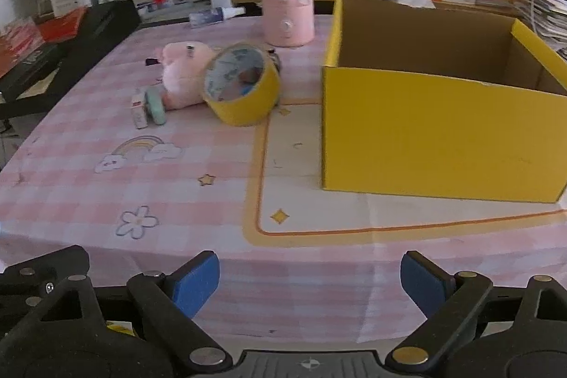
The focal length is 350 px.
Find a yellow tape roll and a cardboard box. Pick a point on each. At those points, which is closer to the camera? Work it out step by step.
Yellow tape roll: at (239, 104), depth ≈ 34.9 cm
Cardboard box: at (460, 104), depth ≈ 22.9 cm
Compare the depths: 22.9 < 34.9
Closer to the camera: cardboard box
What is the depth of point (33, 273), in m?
0.108
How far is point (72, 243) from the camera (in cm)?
25.9
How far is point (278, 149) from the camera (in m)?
0.348
